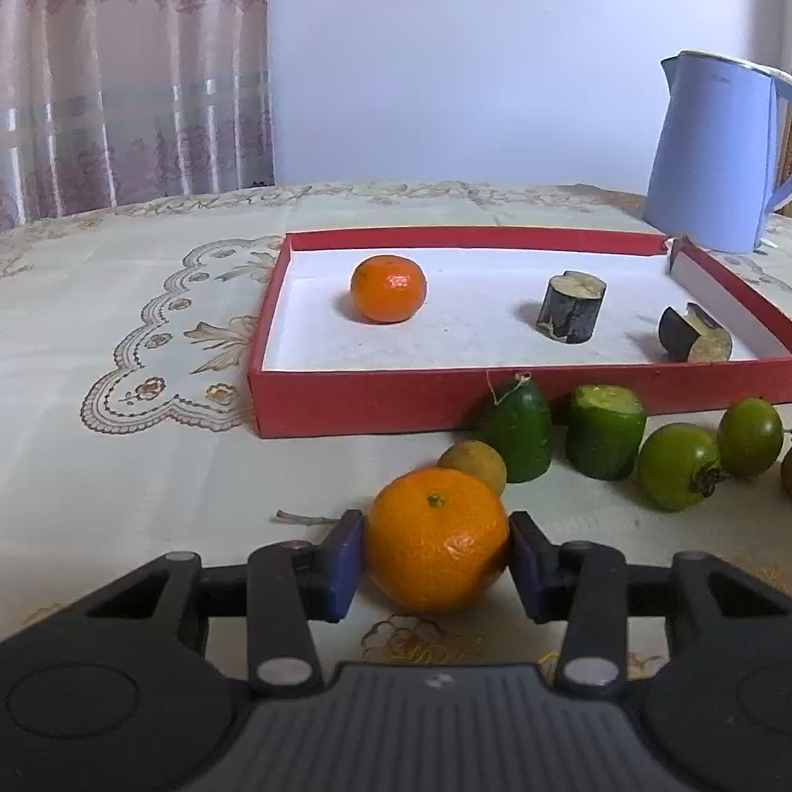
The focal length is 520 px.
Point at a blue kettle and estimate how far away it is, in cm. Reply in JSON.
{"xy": [721, 154], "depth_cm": 47.9}
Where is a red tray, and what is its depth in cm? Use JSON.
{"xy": [356, 400], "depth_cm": 21.2}
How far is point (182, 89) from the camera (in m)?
0.94
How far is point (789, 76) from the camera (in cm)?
41.1
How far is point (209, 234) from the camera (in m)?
0.46
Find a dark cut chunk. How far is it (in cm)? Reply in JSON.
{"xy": [570, 307], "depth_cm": 29.2}
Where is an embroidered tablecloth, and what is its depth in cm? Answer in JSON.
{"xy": [34, 400], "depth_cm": 23.1}
